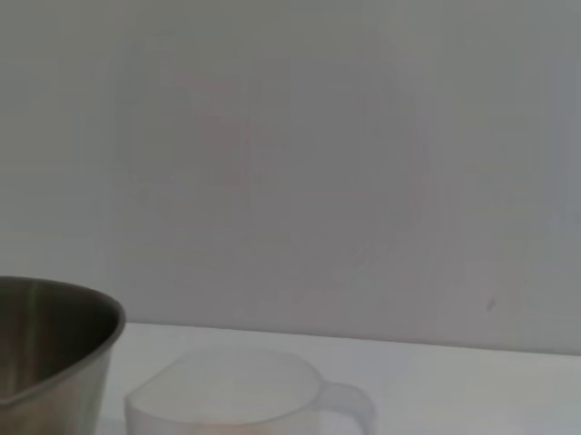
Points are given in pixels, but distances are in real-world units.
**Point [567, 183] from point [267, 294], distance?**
Estimated: 26.8 centimeters.

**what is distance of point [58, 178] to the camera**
Approximately 50.0 centimeters.

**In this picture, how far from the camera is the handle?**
The depth is 39.8 centimeters.

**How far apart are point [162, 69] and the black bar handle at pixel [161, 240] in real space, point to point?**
I can't see the black bar handle here.

